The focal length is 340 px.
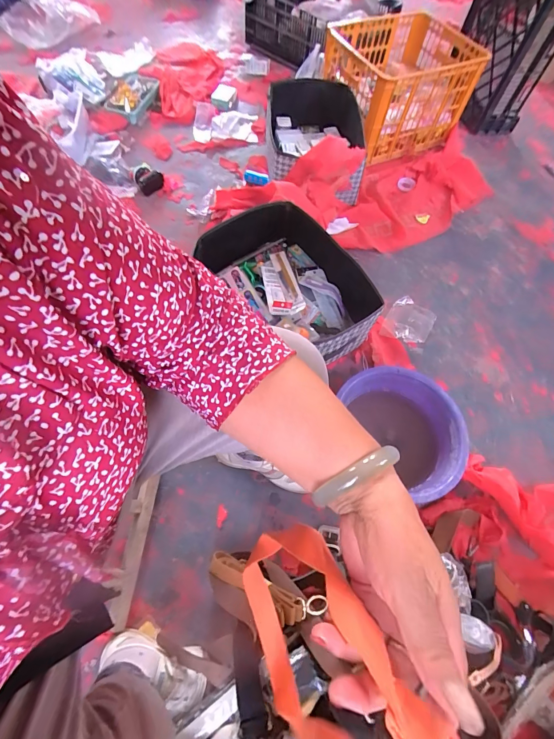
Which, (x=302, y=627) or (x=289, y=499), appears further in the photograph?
(x=289, y=499)

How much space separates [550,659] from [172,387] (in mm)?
794

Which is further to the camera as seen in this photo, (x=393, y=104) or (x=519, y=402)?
(x=393, y=104)

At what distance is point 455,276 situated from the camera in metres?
1.096

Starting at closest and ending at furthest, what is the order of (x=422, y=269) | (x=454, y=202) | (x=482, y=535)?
(x=482, y=535)
(x=422, y=269)
(x=454, y=202)

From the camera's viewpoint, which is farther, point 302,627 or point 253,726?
point 302,627

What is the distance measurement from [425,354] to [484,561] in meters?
0.507

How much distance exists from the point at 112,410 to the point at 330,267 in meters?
0.788

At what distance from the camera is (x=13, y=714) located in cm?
27.8

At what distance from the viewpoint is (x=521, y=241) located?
3.918ft

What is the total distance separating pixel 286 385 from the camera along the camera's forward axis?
10.68 inches

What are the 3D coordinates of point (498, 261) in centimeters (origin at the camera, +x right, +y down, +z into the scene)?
(72.4, -35.4, 112.2)

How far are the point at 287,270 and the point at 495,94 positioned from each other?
1.174 meters

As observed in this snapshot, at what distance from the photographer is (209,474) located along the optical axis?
763 millimetres

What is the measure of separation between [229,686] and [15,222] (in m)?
0.679

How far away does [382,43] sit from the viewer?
4.544 ft

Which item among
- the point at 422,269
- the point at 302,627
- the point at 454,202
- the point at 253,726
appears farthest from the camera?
the point at 454,202

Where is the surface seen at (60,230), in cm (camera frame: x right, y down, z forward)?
(-11.1, -7.1, 17.6)

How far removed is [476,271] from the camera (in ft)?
3.623

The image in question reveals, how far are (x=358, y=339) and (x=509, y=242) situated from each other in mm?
771

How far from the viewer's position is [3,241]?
0.164 m

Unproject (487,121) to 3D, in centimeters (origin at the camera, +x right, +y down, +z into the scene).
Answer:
(87.1, -102.7, 141.9)

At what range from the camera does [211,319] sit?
283 millimetres
